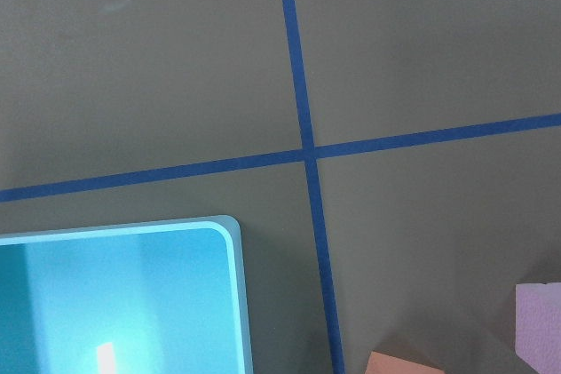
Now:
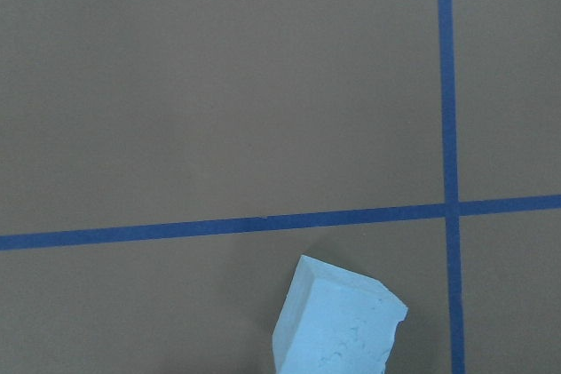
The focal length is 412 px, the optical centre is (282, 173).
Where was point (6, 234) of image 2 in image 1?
[423, 131]
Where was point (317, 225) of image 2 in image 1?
out of view
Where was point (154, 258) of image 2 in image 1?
[544, 144]
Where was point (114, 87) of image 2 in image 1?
[505, 3]
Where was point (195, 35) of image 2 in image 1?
out of view
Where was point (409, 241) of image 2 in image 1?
out of view
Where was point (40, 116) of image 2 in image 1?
[447, 32]
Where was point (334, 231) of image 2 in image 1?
out of view
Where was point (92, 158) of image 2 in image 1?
[490, 63]
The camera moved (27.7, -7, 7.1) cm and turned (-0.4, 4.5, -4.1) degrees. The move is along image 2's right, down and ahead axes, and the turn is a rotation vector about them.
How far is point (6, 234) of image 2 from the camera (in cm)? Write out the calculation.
Match in image 1: (423, 131)
Lens distortion: small
Corrected for the turn = (423, 131) rotated by (0.4, -4.5, 4.1) degrees = (390, 138)
Shift in x = 390 − 6 = 384 px
Pixels from centre = 390 − 282 = 108 px
Depth = (focal length × move right − pixels from centre × move ahead) ÷ shift = (412 × 27.7 − 108 × 7.1) ÷ 384 = (11412.4 − 766.8) ÷ 384 = 10645.6 ÷ 384 = 27.7 cm
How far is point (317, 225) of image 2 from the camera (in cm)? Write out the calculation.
Match in image 1: out of view, so can't triangulate
Estimated depth ≈ 28.7 cm
